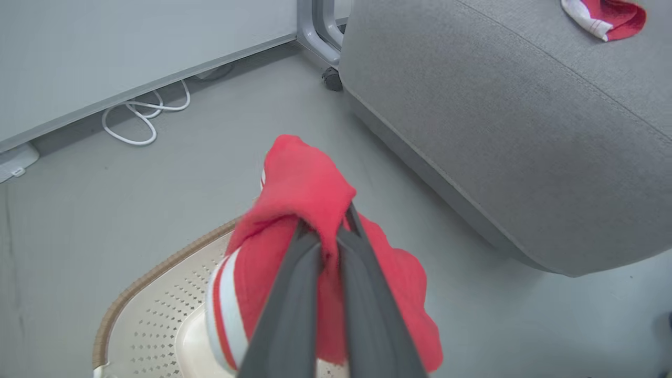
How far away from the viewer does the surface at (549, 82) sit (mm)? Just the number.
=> 275
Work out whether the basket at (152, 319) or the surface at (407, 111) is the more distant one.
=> surface at (407, 111)
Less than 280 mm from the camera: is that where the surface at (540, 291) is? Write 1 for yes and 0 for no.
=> 0
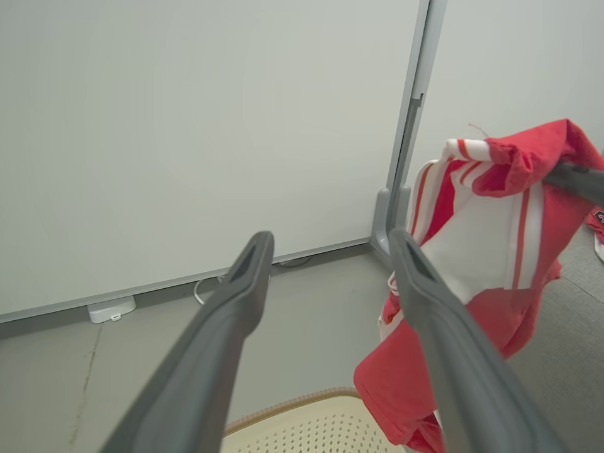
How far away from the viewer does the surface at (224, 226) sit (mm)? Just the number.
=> 746
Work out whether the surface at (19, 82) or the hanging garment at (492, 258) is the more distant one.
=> surface at (19, 82)
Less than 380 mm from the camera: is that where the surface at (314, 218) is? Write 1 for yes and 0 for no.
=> 0
